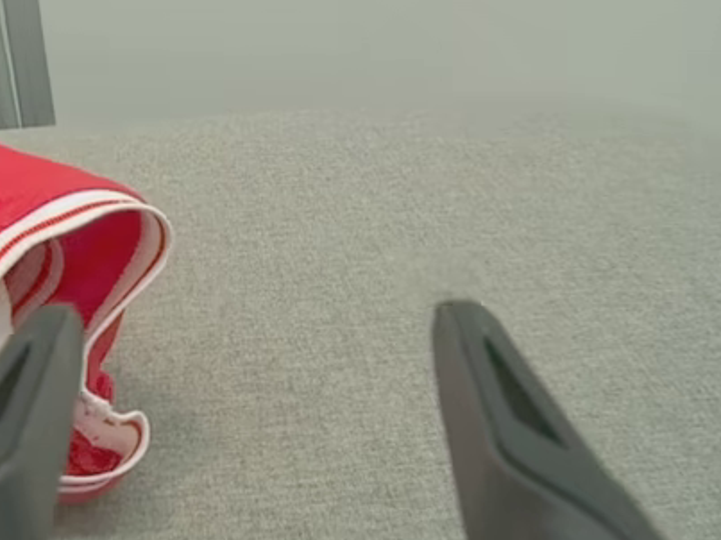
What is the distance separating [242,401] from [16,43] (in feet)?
1.73

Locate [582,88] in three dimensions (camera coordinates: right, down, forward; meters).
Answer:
(0.202, -0.168, 0.852)

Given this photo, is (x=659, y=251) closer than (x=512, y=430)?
No

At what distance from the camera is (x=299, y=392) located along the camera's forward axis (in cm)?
28.7

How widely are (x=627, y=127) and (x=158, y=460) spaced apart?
336 millimetres

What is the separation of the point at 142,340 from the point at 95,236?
81 millimetres

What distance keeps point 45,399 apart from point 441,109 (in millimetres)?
419

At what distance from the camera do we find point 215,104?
2.500 feet

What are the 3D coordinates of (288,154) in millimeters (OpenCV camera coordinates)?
(-36, -57, 434)

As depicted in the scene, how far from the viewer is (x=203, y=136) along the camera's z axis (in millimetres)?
450

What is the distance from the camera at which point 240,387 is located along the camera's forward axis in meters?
0.28

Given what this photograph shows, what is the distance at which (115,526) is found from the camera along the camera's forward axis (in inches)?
9.26

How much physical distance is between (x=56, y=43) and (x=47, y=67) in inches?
0.85

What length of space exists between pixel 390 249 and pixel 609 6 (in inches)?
21.38

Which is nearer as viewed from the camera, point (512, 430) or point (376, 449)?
point (512, 430)

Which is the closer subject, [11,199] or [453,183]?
[11,199]

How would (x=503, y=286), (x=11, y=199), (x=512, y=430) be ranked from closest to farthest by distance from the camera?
(x=512, y=430) → (x=11, y=199) → (x=503, y=286)

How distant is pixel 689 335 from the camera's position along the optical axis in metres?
0.34

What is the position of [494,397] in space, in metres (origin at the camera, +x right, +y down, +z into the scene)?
(0.014, 0.014, 0.097)

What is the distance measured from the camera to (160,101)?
0.75m

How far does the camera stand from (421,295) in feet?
1.11

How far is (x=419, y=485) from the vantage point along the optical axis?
10.30 inches

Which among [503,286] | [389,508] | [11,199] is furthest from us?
[503,286]
